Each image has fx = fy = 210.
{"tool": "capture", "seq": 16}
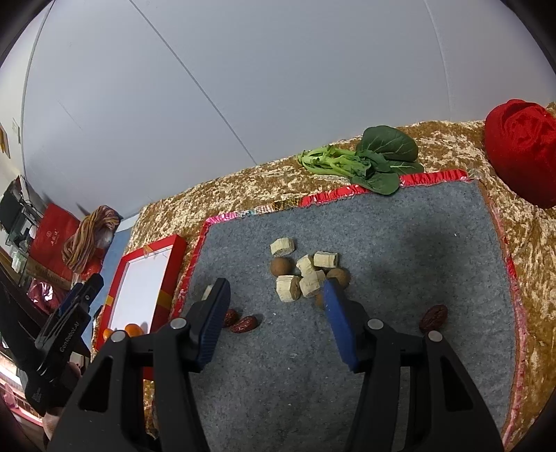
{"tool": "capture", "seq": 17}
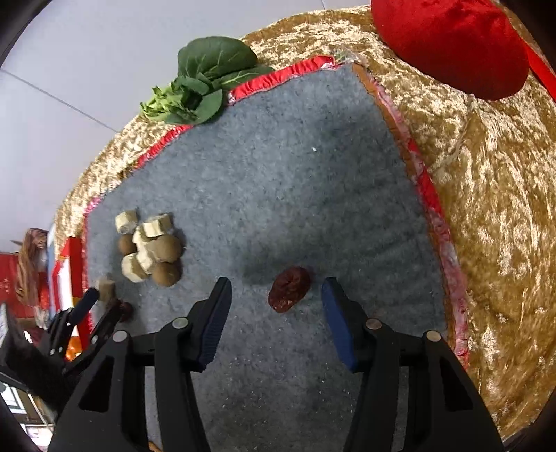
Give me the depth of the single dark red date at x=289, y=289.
Approximately 117 millimetres.
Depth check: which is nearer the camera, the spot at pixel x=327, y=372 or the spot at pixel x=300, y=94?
The spot at pixel x=327, y=372 is closest.
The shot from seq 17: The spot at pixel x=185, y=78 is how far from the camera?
Its depth is about 138 millimetres.
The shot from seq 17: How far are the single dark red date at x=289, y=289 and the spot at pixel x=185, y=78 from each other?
It comes to 185 millimetres.
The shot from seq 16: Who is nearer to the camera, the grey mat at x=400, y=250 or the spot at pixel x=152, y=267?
The grey mat at x=400, y=250, it seems.
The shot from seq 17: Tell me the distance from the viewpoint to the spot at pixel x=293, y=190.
Roughly 135 millimetres from the viewpoint.
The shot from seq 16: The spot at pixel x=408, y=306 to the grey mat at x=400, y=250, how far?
That's roughly 58 millimetres.
